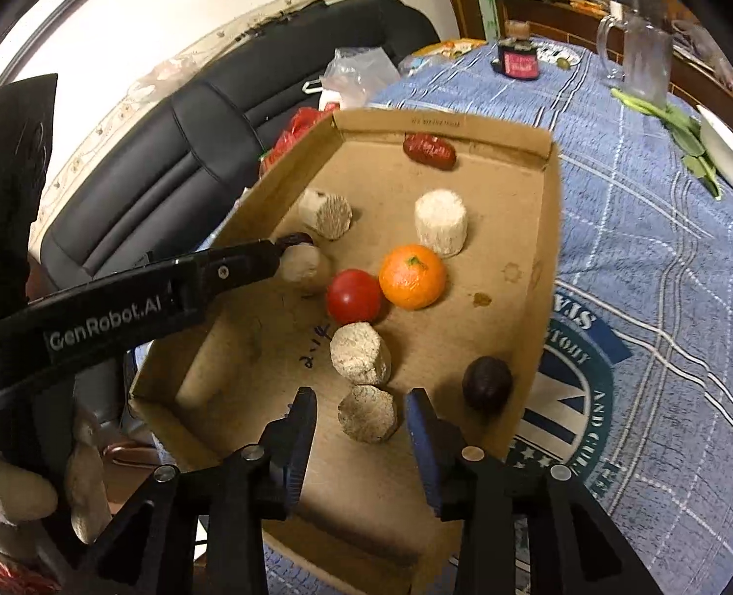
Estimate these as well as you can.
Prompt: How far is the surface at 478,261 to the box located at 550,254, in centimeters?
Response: 5 cm

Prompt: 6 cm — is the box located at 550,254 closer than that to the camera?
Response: no

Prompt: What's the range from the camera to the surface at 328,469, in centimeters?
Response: 14 cm

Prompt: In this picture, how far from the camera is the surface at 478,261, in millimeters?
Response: 177 mm

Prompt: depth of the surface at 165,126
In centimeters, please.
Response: 70 cm

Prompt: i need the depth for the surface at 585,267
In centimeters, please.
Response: 15 cm

